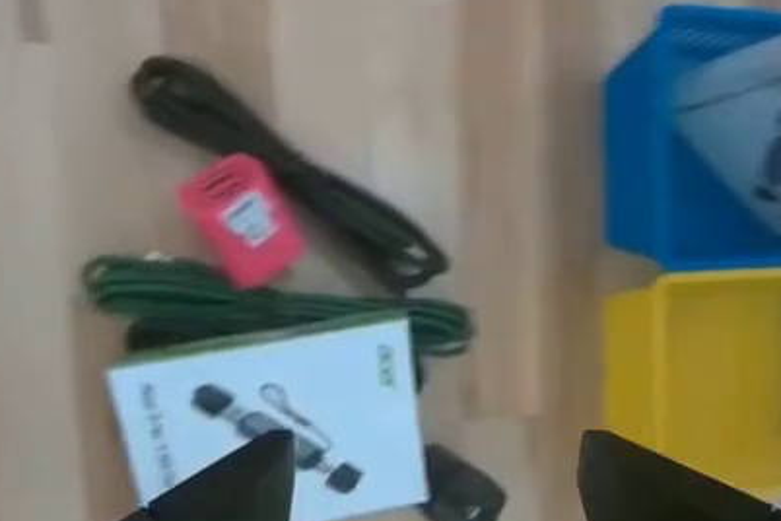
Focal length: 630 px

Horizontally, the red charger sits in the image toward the left.
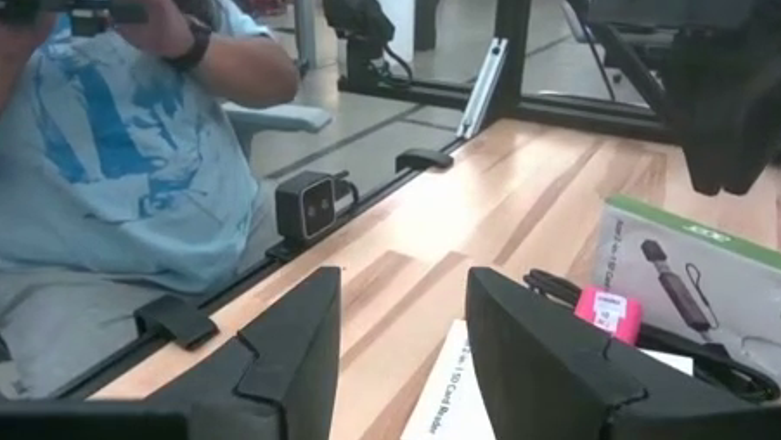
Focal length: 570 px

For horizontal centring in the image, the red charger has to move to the left.
